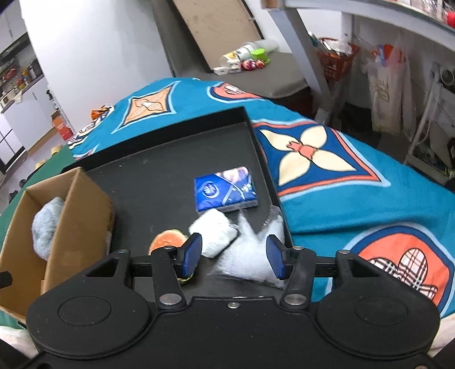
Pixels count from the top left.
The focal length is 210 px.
To grasp the blue tissue pack, what opening width is needed?
[1] 2 cm
[2] 7 cm
[3] 3 cm

[2] 7 cm

please estimate depth for the cardboard box at (81, 241)
[1] 28 cm
[2] 44 cm
[3] 12 cm
[4] 18 cm

[4] 18 cm

